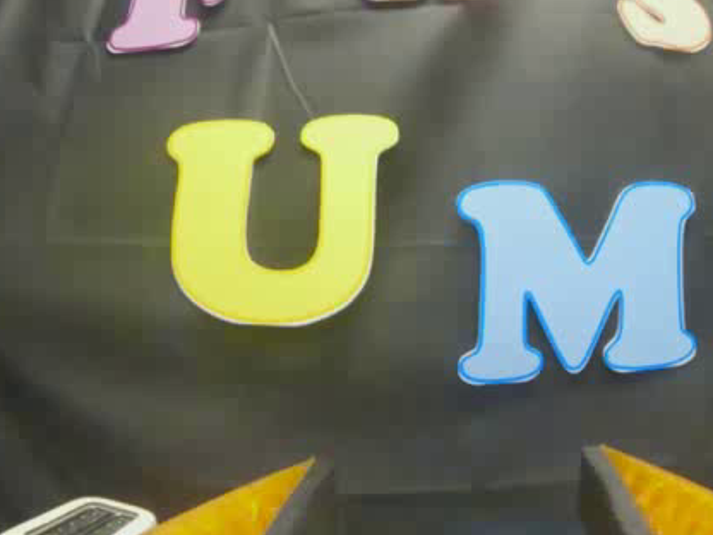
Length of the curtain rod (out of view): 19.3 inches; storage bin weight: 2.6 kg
Depth estimate for the spot seen at (x=74, y=530), please. No need to be exact.

Roughly 531mm.

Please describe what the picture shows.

The picture shows colourful cut-out letters, including a U and an M, against a dark, creased backing, with two orange-and-grey gripper fingers at the lower edge.

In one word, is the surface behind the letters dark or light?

Dark

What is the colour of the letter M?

Light blue

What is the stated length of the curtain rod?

The stated length of the curtain rod is 19.3 inches.

